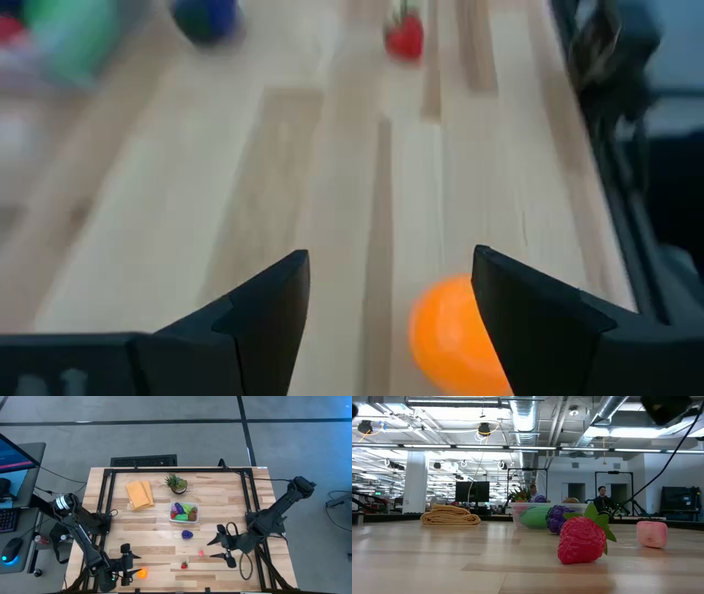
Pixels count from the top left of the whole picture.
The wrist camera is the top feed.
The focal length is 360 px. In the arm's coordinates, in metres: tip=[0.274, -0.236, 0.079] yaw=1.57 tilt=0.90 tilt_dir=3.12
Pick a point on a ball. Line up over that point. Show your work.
Ball: at (453, 332)
Spot straight below the gripper: (372, 328)
Offset right in the image ≈ 0.030 m
Offset up in the image ≈ -0.011 m
Image right, in the arm's axes = (cos(yaw), sin(yaw)) = (cos(1.57), sin(1.57)) = (0.001, 1.000)
Image up, in the arm's axes = (-sin(yaw), cos(yaw)) = (-1.000, 0.001)
Move = offset right × image right + offset up × image up = 0.030 × (0.001, 1.000) + (-0.011) × (-1.000, 0.001) = (0.011, 0.030) m
Target = tip + move = (0.274, -0.236) + (0.011, 0.030) = (0.285, -0.206) m
Distance to move = √(0.011² + 0.030²) = 0.032 m
Already lined up (within 0.02 m)? 0.032 ≥ 0.02, so no
